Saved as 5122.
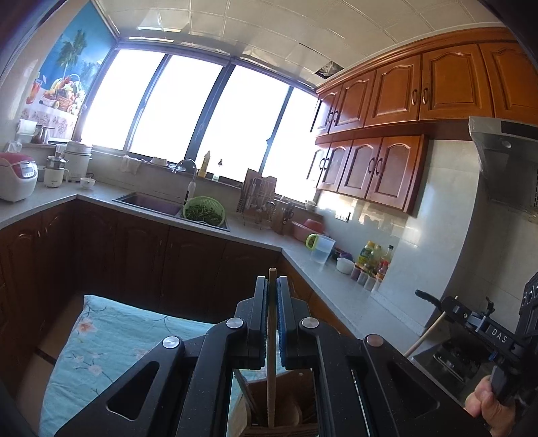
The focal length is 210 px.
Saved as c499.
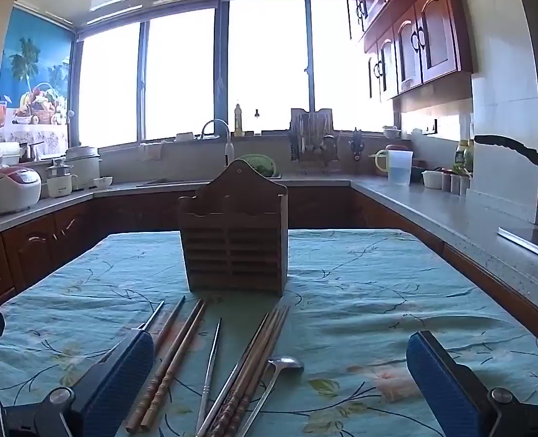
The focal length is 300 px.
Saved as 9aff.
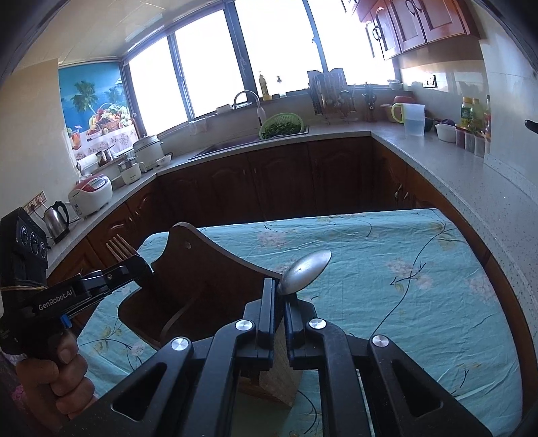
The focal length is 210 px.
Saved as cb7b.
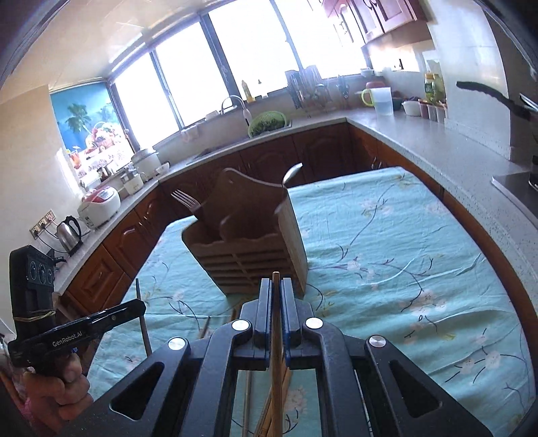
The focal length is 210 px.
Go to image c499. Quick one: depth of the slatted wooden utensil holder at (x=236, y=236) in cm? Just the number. 40.4
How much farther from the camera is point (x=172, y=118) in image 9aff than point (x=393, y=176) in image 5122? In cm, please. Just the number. 77.4
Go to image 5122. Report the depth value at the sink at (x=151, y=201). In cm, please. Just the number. 138.8
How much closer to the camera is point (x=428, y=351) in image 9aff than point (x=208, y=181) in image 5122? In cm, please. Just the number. 144.2
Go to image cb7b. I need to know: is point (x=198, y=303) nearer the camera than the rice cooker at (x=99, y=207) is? yes
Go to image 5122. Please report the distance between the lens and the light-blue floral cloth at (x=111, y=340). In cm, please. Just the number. 29.2
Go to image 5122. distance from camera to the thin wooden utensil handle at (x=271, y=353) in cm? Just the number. 10.7
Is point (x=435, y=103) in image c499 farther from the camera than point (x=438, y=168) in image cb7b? yes
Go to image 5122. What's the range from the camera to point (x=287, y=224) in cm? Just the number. 175.8
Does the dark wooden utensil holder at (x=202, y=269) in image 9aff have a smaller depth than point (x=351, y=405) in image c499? yes
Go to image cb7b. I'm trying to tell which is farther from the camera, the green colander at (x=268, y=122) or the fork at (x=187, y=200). green colander
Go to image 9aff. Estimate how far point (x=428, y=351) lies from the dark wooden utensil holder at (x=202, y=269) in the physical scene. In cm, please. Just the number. 25.9
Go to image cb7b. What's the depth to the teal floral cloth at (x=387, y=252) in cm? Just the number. 29.6
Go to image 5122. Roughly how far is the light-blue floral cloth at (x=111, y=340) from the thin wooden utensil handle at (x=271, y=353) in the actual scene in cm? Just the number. 42.2
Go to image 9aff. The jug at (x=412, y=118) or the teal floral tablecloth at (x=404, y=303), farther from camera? jug
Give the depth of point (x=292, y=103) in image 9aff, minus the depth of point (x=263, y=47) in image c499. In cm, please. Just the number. -65.6
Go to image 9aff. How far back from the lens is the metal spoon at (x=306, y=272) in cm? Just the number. 9.8
